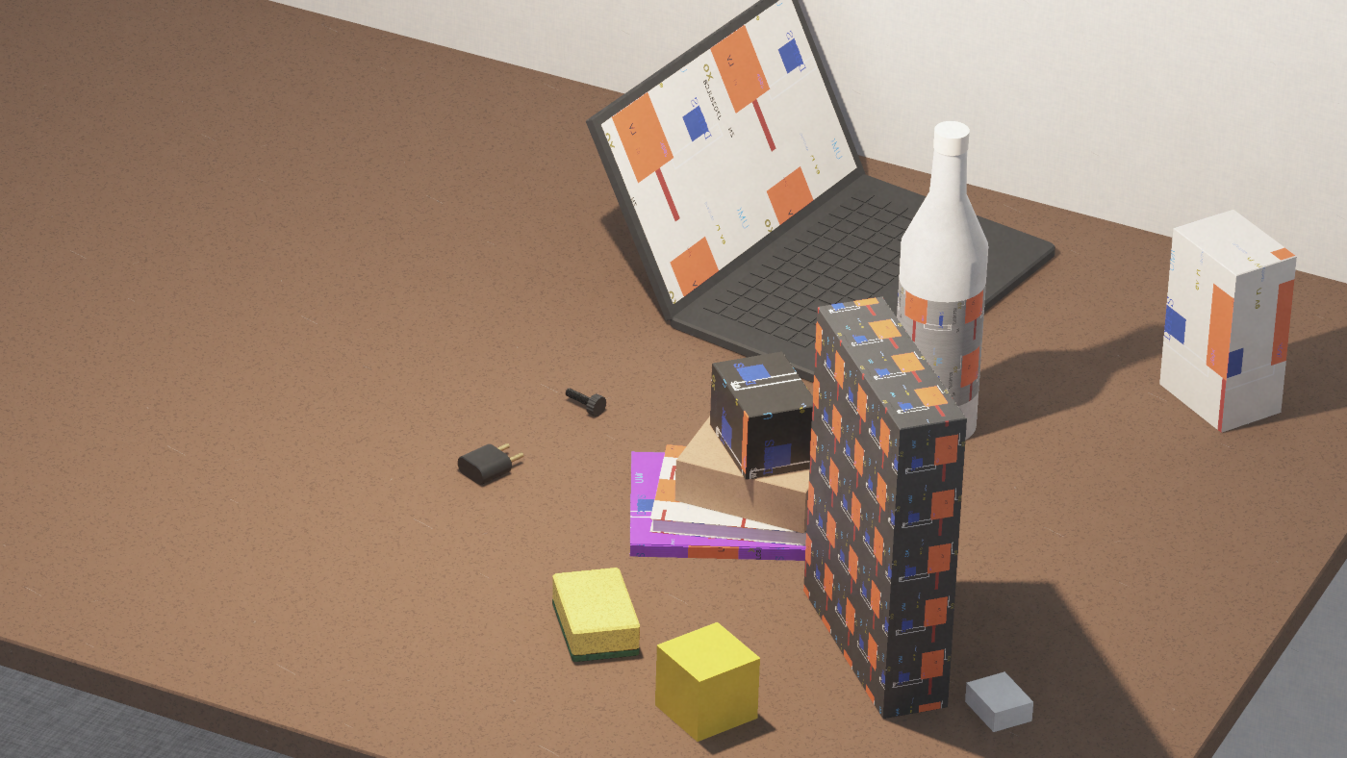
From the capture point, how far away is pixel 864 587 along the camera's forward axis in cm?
464.3

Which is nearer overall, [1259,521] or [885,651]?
[885,651]

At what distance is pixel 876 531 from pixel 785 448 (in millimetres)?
243

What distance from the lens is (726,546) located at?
483.5 cm

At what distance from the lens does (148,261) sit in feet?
17.136

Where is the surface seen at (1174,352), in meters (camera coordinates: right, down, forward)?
(0.447, -0.024, 5.057)

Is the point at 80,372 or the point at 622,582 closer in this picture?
the point at 622,582

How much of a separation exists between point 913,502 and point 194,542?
0.673m

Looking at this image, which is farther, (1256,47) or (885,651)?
(1256,47)

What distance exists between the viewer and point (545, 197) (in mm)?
5339

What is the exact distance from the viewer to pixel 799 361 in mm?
5087

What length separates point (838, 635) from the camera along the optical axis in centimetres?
472.8

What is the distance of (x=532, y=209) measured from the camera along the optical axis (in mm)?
5321

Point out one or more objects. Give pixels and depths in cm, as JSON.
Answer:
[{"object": "cube", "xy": [707, 681], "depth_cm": 459.0}, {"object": "box", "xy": [883, 506], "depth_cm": 456.4}]

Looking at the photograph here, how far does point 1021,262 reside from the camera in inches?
206.36

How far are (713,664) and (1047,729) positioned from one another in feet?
0.927

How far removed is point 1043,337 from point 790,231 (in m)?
0.277

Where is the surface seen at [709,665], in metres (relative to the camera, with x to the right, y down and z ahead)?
(0.029, 0.233, 4.604)
